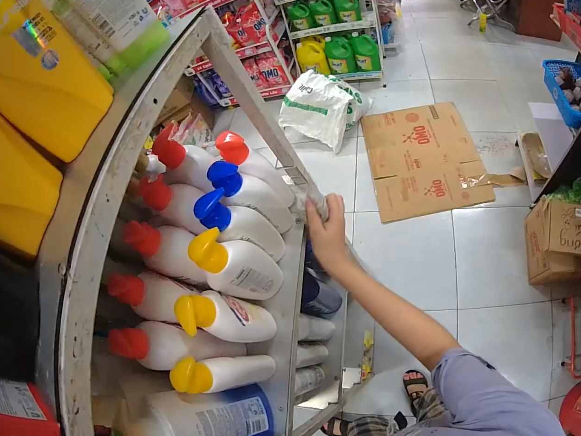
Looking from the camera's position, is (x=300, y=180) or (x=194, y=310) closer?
(x=194, y=310)

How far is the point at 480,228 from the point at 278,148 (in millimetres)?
1195

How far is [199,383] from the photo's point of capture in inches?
9.00

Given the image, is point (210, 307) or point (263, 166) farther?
point (263, 166)

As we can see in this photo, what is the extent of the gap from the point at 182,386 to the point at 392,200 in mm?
1315

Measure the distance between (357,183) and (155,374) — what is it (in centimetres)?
138.7

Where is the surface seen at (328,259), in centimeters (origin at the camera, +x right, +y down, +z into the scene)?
(5.1, 5.6, 37.9)

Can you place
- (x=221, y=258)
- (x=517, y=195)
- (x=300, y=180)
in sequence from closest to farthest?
1. (x=221, y=258)
2. (x=300, y=180)
3. (x=517, y=195)

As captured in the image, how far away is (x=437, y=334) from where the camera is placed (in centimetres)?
30.9

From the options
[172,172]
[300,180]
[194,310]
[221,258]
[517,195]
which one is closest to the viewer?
[194,310]

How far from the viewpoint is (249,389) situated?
12.46 inches

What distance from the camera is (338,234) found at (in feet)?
1.264

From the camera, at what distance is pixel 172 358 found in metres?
0.250

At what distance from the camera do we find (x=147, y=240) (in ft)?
0.908

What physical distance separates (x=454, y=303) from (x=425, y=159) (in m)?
0.767

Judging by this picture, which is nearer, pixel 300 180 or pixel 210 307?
pixel 210 307

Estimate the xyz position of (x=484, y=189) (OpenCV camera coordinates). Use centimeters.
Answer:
(96.5, -14.5, 117.8)

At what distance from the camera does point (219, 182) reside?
1.003 feet

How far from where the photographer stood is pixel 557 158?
2.639 ft

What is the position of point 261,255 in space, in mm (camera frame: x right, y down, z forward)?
(-35, 44, 339)

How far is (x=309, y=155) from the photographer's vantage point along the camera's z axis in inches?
66.20

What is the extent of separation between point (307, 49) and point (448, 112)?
1.017 meters

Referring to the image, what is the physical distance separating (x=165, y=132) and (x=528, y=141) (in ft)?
5.196
